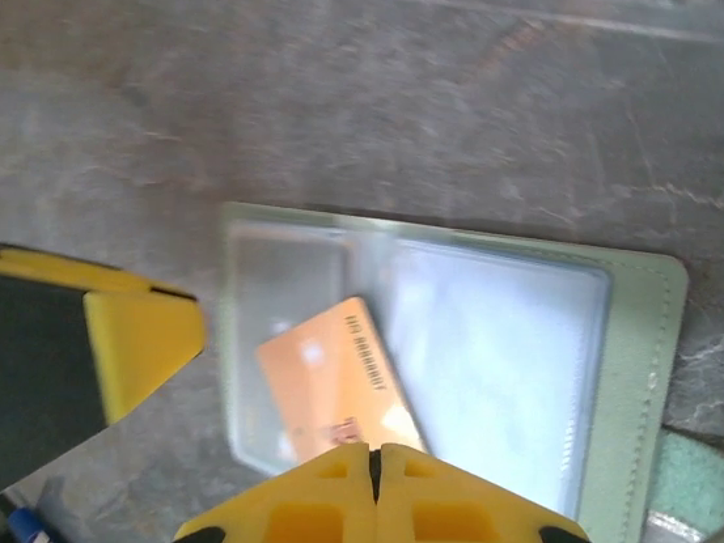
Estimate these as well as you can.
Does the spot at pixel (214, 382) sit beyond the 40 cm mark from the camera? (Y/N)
N.
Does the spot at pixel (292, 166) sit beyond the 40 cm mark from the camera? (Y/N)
N.
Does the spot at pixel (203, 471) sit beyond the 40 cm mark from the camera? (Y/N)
N.
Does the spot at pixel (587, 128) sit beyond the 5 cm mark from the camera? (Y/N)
Y.
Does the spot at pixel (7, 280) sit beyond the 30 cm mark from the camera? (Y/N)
N.
